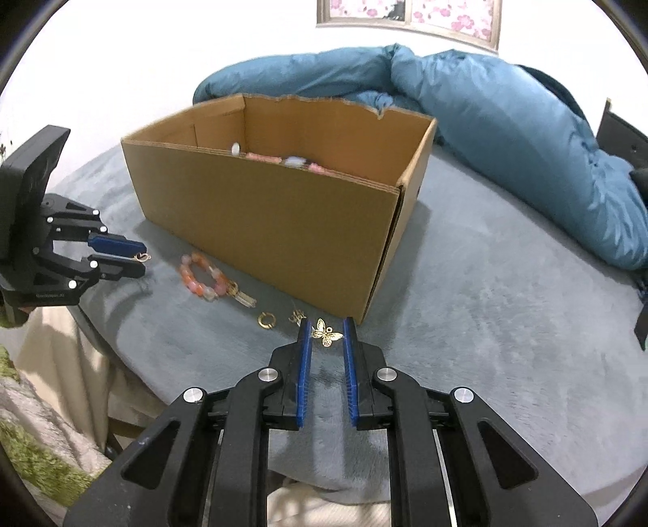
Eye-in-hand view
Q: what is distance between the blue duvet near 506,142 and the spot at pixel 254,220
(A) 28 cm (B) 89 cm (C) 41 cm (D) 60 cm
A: (C)
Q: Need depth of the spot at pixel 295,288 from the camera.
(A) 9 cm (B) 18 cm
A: (B)
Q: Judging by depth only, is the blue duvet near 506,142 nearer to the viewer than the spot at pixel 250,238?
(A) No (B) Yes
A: (A)
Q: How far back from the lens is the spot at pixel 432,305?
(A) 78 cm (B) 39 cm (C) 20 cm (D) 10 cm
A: (C)
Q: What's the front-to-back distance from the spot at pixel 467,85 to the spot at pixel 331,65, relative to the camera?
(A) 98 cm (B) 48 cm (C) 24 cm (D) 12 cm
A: (C)
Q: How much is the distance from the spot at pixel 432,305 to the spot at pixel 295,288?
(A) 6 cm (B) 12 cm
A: (B)
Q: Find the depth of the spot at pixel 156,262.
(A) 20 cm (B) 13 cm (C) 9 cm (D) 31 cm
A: (A)
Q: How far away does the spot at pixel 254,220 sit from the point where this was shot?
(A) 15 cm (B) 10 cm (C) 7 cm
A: (A)
